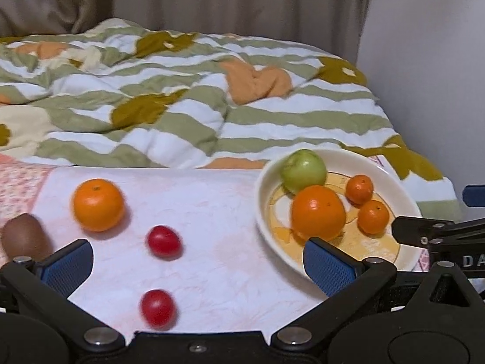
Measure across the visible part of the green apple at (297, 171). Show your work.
Actual size ≈ 5.1 cm
Edges: (281, 177), (324, 163)
Size in the image = √((324 − 281)² + (177 − 163)²) = 45 px
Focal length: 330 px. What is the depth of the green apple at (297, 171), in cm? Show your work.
Depth = focal length × actual size / size in the image = 330 × 5.1 / 45 = 37.4 cm
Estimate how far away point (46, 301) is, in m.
0.073
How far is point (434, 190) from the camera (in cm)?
50.4
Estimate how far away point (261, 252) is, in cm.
32.2
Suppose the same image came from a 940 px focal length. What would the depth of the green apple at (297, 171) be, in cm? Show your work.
Depth = focal length × actual size / size in the image = 940 × 5.1 / 45 = 106.5 cm
